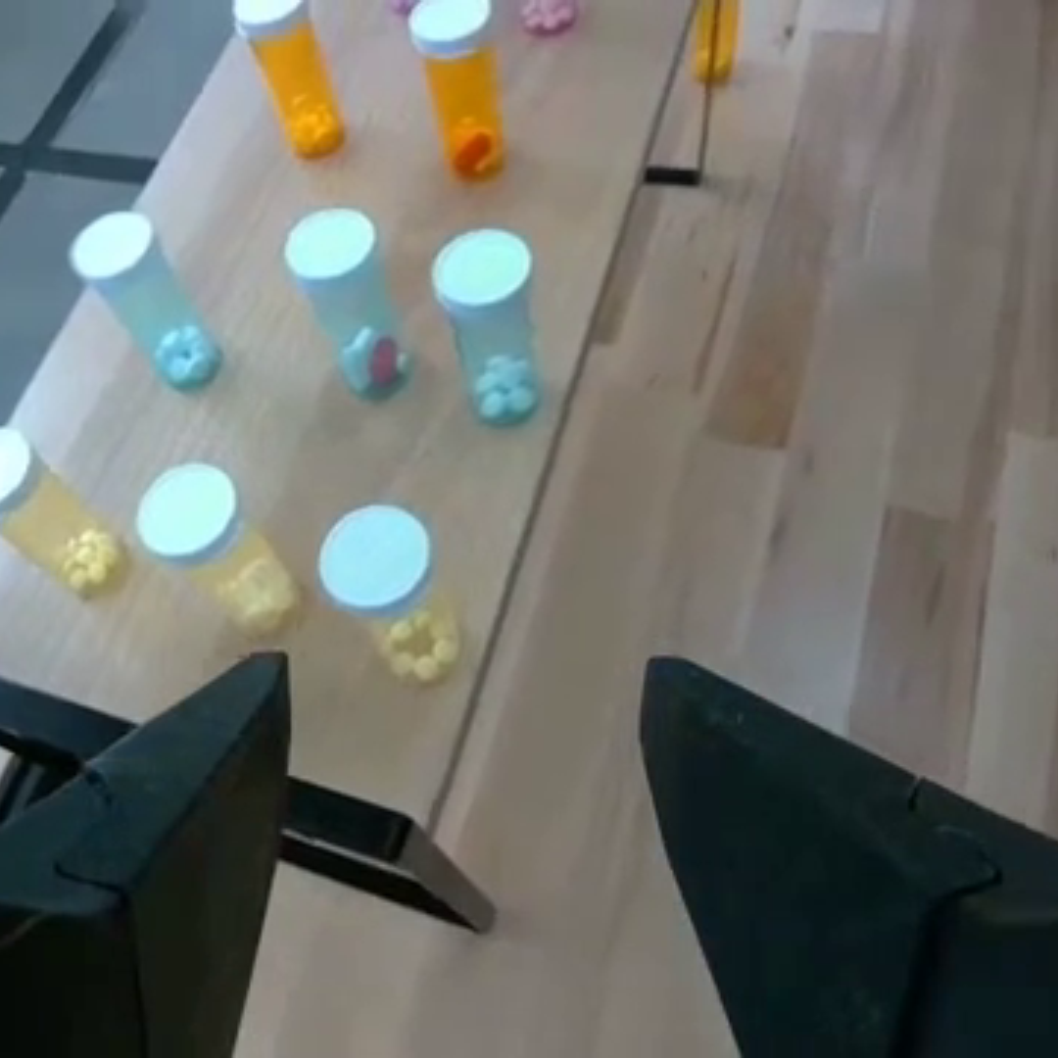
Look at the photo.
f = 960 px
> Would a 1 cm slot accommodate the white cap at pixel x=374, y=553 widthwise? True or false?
False.
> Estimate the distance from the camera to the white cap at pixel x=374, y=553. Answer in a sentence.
The camera is 22.1 cm from the white cap at pixel x=374, y=553.
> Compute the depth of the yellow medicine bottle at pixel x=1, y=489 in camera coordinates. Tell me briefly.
It's roughly 25.5 cm from the lens.
